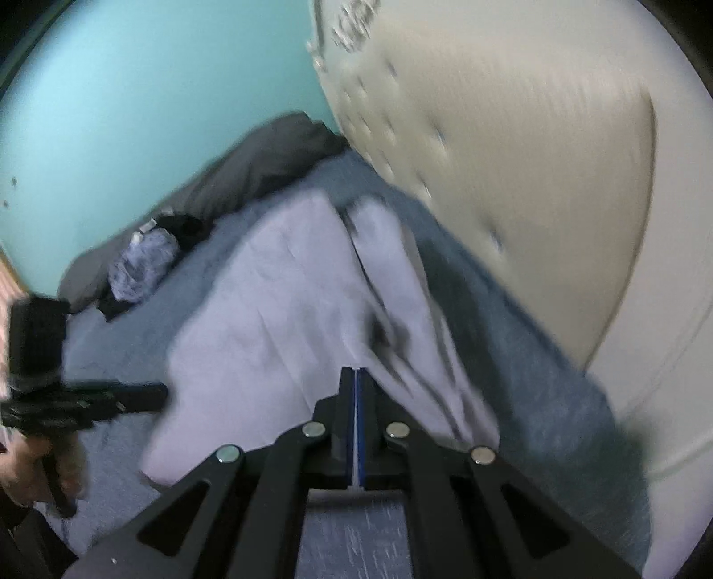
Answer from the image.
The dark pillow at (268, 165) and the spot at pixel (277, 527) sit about 107.3 cm from each other.
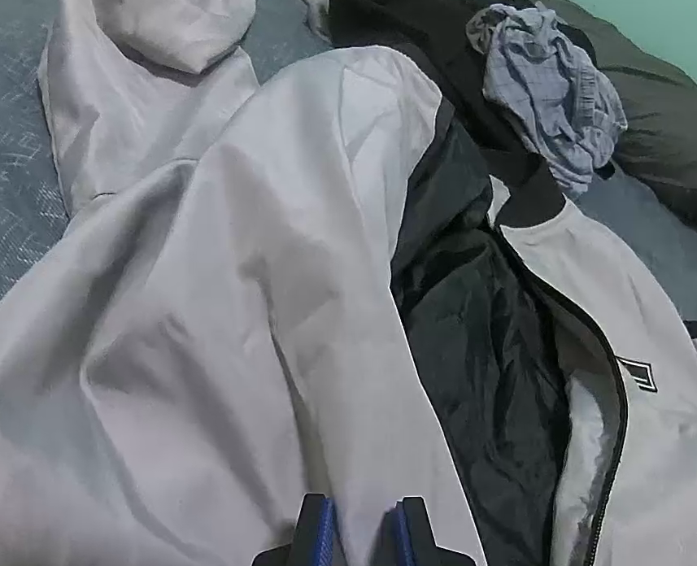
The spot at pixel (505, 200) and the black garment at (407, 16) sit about 23.7 cm from each other.
